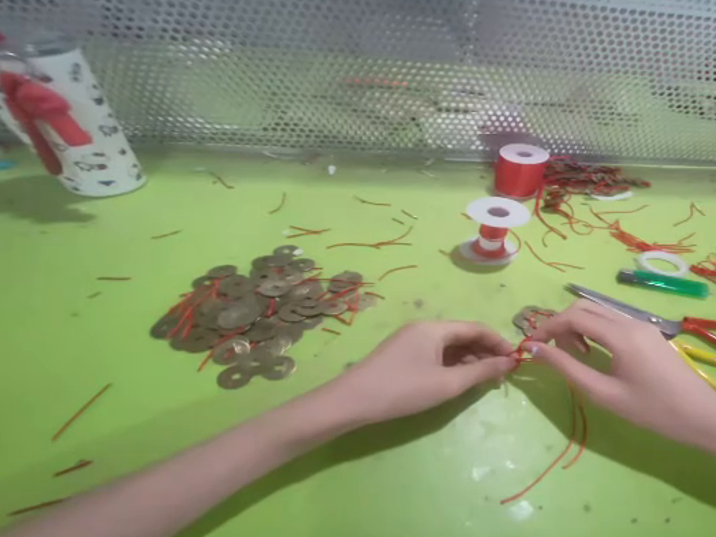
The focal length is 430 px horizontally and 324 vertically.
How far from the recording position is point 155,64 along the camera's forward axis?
67.8 cm

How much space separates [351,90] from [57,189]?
0.39 m

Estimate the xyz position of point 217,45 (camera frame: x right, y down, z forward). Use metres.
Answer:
(-0.175, -0.392, 0.628)

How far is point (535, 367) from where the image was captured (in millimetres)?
311

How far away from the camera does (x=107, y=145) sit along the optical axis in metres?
0.51

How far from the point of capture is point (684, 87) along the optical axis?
69.4 centimetres

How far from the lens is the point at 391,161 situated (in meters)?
0.59

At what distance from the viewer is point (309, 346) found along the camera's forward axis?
353mm

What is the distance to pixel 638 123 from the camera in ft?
2.23

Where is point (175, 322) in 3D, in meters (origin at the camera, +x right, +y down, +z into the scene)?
(-0.129, 0.054, 0.385)

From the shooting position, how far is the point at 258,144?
637 millimetres

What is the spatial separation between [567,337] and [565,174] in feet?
1.24

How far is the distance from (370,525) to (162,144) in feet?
2.01

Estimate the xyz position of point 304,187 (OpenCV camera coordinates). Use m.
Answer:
(-0.057, -0.128, 0.548)

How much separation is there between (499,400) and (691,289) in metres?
0.25

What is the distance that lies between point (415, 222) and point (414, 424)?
0.28 m

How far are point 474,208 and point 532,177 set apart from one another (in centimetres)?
16.7

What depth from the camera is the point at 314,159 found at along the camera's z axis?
1.998 ft
